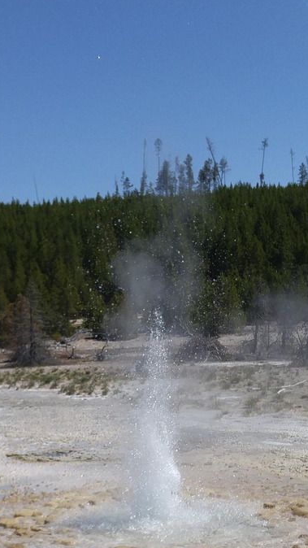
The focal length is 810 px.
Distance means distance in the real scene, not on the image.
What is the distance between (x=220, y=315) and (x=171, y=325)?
5.19 feet

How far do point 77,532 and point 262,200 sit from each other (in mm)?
34535

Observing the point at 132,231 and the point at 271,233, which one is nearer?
the point at 132,231

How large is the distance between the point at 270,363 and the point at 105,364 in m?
4.35

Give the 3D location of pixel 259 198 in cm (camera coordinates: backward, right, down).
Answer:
(-4137, 534, -378)

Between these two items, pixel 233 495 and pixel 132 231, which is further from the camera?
pixel 132 231

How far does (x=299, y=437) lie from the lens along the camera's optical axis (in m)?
11.2

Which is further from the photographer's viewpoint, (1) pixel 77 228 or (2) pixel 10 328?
(1) pixel 77 228

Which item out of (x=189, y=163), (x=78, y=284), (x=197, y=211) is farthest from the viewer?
(x=78, y=284)

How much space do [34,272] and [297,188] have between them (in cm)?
1781

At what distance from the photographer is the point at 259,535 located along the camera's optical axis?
6899 millimetres

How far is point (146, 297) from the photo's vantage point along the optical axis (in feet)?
80.0

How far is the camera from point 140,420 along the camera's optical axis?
1262 centimetres

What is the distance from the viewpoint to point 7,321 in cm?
2337

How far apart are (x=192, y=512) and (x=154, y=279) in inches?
623

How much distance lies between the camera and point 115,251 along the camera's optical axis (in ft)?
83.3

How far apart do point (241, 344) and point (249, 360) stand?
149 centimetres

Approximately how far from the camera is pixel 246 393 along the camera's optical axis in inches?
602

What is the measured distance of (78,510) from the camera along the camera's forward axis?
7814mm

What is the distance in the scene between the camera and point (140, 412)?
44.2 feet

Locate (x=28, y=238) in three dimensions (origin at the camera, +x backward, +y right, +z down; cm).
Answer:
(-4246, -657, -183)

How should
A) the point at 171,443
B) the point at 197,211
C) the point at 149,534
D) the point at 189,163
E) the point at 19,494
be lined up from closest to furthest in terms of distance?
the point at 149,534, the point at 19,494, the point at 171,443, the point at 189,163, the point at 197,211

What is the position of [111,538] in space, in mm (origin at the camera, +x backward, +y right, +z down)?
(-6947, -371, 2320)
